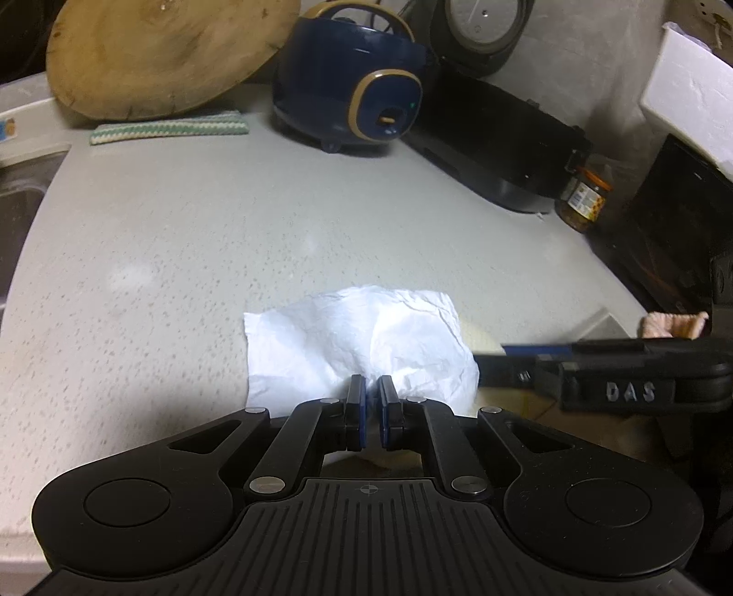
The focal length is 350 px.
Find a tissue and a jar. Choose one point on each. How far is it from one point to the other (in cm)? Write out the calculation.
Tissue: at (362, 339), depth: about 16.2 cm
Jar: at (584, 200), depth: about 53.4 cm
Offset in the image plane: about 46.1 cm
Depth offset = 53.4 - 16.2 = 37.2 cm
Straight-line distance = sqrt(offset in the image plane^2 + depth offset^2) = sqrt(46.1^2 + 37.2^2) = 59.2 cm
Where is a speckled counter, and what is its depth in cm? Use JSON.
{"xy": [193, 239], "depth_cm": 23.9}
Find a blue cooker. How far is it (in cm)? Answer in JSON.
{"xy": [353, 92], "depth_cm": 36.1}
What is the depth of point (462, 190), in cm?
49.0
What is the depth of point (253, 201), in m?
0.301
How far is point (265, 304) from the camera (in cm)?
21.5
